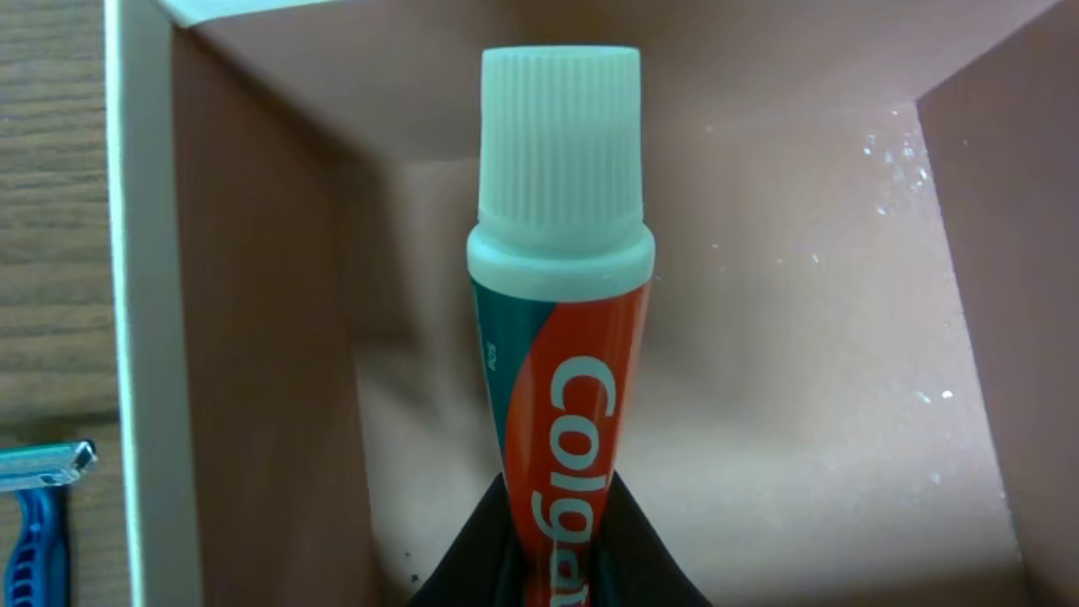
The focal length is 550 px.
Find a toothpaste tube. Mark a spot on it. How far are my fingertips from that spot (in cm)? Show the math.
Where the fingertips would meet: at (538, 498), depth ≈ 9.5 cm
Toothpaste tube: at (560, 238), depth ≈ 5.6 cm
Forward = object depth - fingertip depth = 5.6 - 9.5 = -3.9 cm
Right of the fingertips ≈ 0.3 cm
Down from the fingertips ≈ -4.0 cm
Straight-line distance = sqrt(forward^2 + right^2 + down^2) = sqrt((-3.9)^2 + 0.3^2 + (-4.0)^2) = 5.6 cm
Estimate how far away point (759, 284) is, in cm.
16.6
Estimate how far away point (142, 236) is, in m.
0.080
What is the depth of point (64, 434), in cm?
16.1
